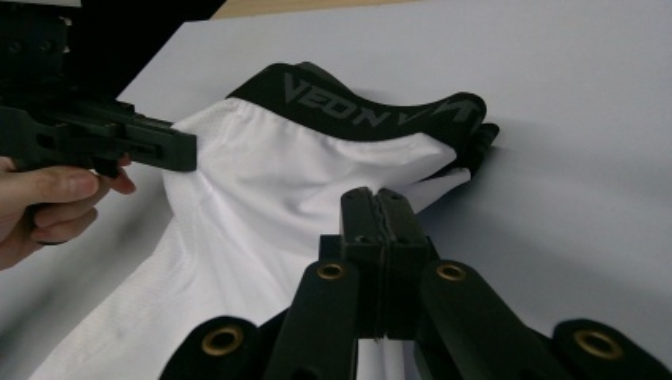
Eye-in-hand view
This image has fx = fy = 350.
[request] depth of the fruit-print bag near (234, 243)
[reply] I can't spot any fruit-print bag.
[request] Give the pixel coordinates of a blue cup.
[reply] No blue cup in view, so I can't say.
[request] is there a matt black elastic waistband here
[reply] Yes.
